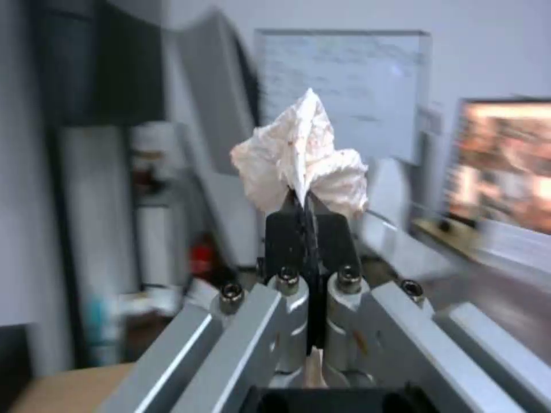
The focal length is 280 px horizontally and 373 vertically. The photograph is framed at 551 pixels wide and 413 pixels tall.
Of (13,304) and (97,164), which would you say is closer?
(13,304)

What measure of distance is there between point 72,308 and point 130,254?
34.5 cm

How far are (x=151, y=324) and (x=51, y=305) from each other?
0.337m

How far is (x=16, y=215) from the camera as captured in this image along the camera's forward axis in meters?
0.599

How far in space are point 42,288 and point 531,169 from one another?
1.562 metres

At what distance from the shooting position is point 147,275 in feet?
4.367

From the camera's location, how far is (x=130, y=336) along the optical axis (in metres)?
0.935

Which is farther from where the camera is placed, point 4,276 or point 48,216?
point 48,216

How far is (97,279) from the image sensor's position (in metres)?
0.879

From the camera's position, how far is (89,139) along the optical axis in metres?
0.828

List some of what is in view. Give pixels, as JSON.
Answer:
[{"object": "crumpled white tissue", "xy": [301, 157]}]

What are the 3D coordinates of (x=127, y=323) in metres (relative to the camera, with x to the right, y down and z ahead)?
(-0.526, 0.313, 0.975)

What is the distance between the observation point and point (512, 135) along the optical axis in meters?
1.088

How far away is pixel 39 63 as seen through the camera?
0.632 meters

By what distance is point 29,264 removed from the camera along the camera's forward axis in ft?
2.075

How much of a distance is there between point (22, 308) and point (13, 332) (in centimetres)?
7.8

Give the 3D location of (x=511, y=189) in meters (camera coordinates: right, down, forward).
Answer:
(0.895, -0.044, 1.068)
